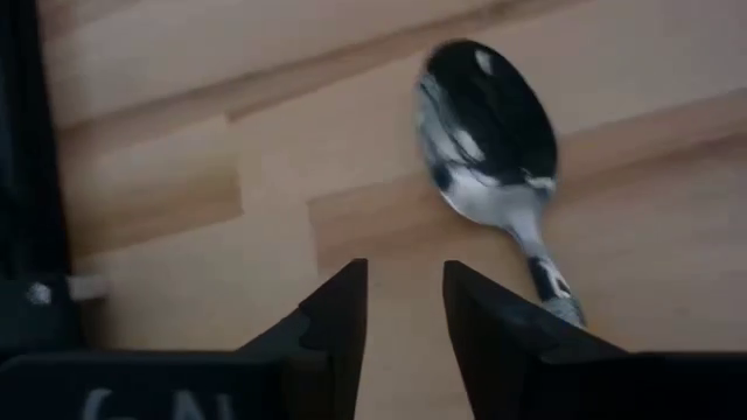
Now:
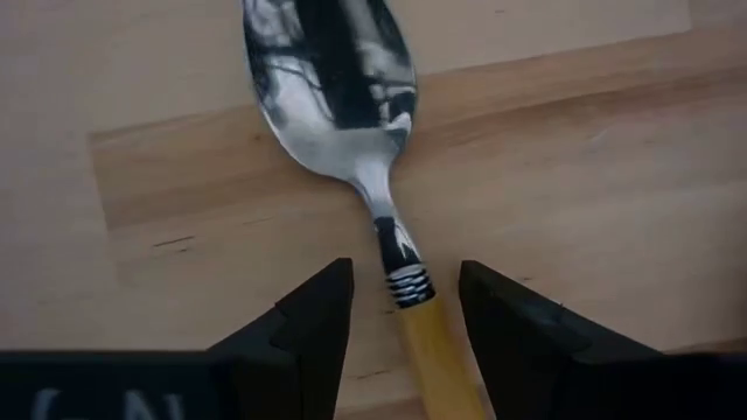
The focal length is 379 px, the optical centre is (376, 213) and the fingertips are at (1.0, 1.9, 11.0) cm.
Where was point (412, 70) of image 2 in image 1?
[554, 134]
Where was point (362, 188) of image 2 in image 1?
[514, 233]
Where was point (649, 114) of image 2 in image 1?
out of view
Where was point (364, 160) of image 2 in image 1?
[516, 211]
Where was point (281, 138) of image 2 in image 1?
[447, 197]
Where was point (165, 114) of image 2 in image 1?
[358, 183]
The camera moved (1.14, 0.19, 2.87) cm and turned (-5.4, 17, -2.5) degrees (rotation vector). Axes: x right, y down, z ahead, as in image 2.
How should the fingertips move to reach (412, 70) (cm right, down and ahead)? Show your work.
Same point in image 1: (554, 134)
Lens distortion: small
With the camera's turn undone = (554, 134) rotated by (5.4, -17, 2.5) degrees = (436, 109)
Disparity in y = 109 - 70 = 39 px
Pixels from centre = 109 - 213 = -104 px
Depth = (focal length × move down - pixels from centre × move ahead) / disparity = (379 × 0.19 - (-104) × 2.87) / 39 = (72.01 - (-298.48)) / 39 = 370.49 / 39 = 9.5 cm
Right of the camera = (x - centre x) × depth / focal length = (412 - 376) × 9.5 / 379 = 0.9 cm
Down from the camera = (y - centre y) × depth / focal length = (70 - 213) × 9.5 / 379 = -3.6 cm
Offset = (right, down, depth) - fingertips = (0.9, -3.6, 9.5) - (1.0, 1.9, 11.0) = (-0.1, -5.5, -1.5) cm
Is that point where the fingertips would close? no
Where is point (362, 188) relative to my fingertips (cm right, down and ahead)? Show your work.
Same point in image 1: (514, 233)
Lens distortion: small
With the camera's turn undone = (514, 233) rotated by (5.4, -17, 2.5) degrees = (396, 200)
Disparity in x = 396 - 362 = 34 px
Pixels from centre = 396 - 376 = 20 px
Depth = (focal length × move right - pixels from centre × move ahead) / disparity = (379 × 1.14 - 20 × 2.87) / 34 = (432.06 - 57.4) / 34 = 374.66 / 34 = 11.0 cm
Right of the camera = (x - centre x) × depth / focal length = (362 - 376) × 11.0 / 379 = -0.4 cm
Down from the camera = (y - centre y) × depth / focal length = (188 - 213) × 11.0 / 379 = -0.7 cm
Offset = (right, down, depth) - fingertips = (-0.4, -0.7, 11.0) - (1.0, 1.9, 11.0) = (-1.4, -2.6, 0.0) cm
Is that point where the fingertips would close? no
